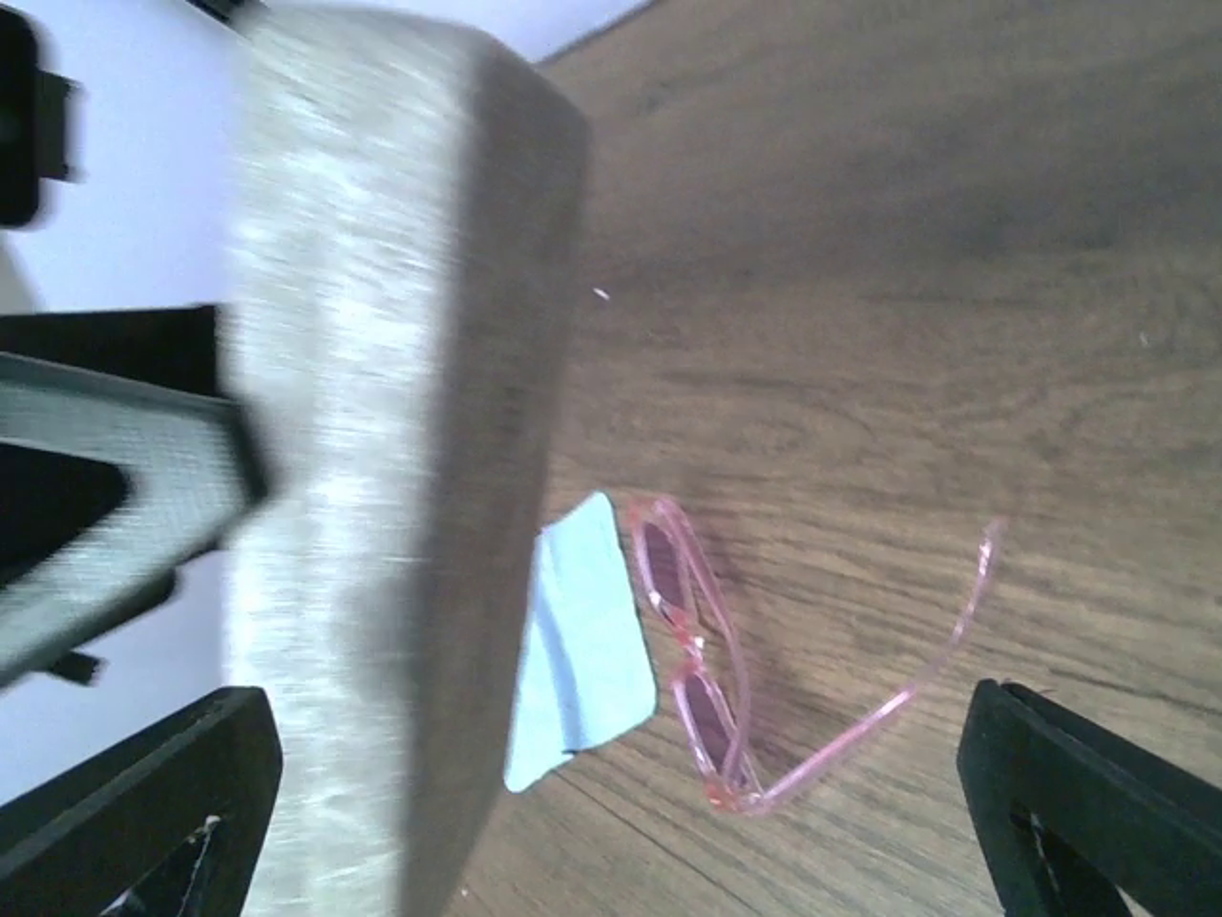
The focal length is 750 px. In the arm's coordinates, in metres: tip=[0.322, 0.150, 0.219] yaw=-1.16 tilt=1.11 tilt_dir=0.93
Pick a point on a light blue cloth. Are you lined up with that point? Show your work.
Light blue cloth: pixel (587, 686)
Spot straight below the gripper: (1095, 782)
Gap right in the picture: about -0.232 m
Gap up in the picture: about 0.053 m
Picture right, in the arm's axes = (cos(yaw), sin(yaw)) = (cos(-1.16), sin(-1.16)) = (0.399, -0.917)
Picture up, in the arm's axes = (-sin(yaw), cos(yaw)) = (0.917, 0.399)
Move = gap right * picture right + gap up * picture up = -0.232 * (0.399, -0.917) + 0.053 * (0.917, 0.399) = (-0.044, 0.234) m
New position = tip + move = (0.322, 0.150) + (-0.044, 0.234) = (0.278, 0.384) m
Distance to move = sqrt((-0.044)^2 + 0.234^2) = 0.238 m
Lined up (within 0.02 m)? 0.238 >= 0.02, so no
